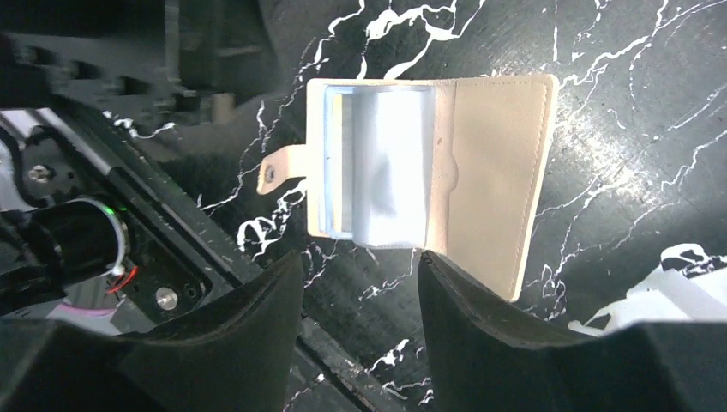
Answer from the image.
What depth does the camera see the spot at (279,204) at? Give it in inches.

roughly 10 in

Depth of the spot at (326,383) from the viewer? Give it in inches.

roughly 12 in

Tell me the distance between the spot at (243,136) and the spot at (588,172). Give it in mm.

roughly 219 mm

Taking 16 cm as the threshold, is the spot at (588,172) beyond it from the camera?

yes

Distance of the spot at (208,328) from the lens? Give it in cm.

roughly 7 cm

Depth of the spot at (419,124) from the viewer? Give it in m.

roughly 0.22 m

